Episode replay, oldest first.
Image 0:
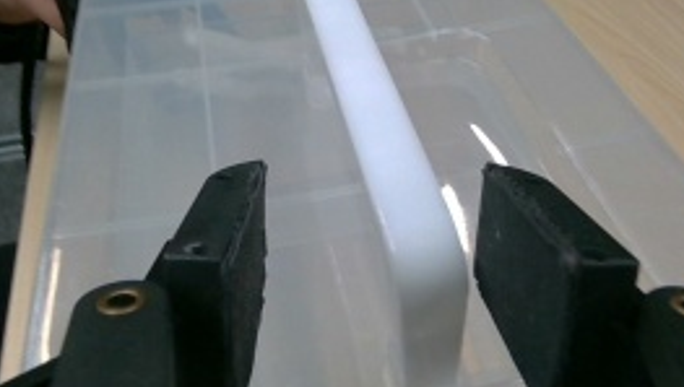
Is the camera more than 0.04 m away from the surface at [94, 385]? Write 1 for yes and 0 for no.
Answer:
1
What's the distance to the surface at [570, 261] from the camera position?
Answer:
roughly 0.073 m
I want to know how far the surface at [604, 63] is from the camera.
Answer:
roughly 0.477 m
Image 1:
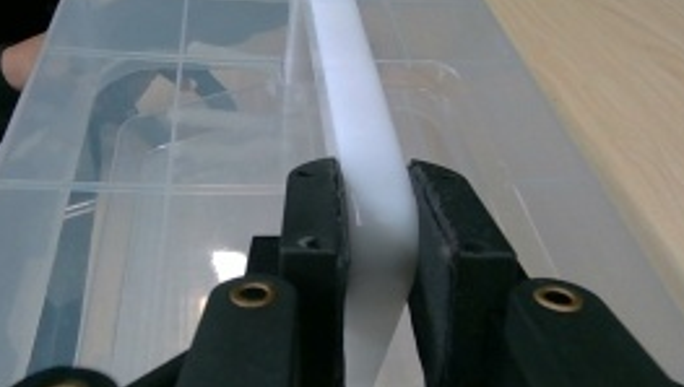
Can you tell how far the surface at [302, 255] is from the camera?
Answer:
roughly 0.077 m
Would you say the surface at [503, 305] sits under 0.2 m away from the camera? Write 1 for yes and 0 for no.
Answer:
1
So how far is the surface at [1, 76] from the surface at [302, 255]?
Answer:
roughly 0.472 m
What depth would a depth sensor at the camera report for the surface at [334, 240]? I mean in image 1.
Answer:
roughly 0.080 m
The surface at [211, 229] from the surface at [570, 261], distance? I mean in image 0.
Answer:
roughly 0.047 m
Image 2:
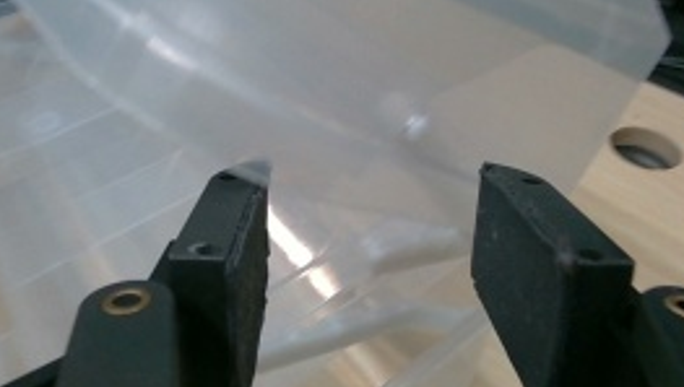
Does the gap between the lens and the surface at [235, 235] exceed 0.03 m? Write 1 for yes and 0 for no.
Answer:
1
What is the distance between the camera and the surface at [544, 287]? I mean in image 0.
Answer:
roughly 0.079 m
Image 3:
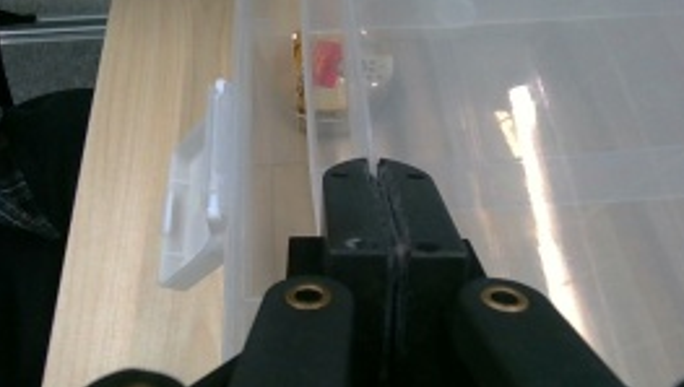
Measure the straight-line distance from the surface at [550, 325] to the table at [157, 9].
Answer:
roughly 0.385 m
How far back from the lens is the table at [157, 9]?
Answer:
roughly 0.388 m
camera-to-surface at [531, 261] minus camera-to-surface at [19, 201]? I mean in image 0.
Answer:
roughly -1.178 m
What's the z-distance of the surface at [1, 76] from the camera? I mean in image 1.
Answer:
roughly 0.446 m
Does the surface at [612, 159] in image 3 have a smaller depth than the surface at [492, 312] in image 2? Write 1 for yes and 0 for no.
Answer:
0
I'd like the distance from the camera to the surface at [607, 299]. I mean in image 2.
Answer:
roughly 0.073 m
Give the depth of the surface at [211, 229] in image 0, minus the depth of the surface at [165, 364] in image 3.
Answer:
-0.178 m
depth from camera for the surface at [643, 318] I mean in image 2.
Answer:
roughly 0.068 m
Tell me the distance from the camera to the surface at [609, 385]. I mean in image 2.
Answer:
roughly 0.076 m
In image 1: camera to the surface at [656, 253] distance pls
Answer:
roughly 0.351 m
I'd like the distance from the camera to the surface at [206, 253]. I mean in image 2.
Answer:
roughly 0.075 m
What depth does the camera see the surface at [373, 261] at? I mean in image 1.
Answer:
roughly 0.096 m
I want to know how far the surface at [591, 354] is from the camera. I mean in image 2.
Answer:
roughly 0.075 m
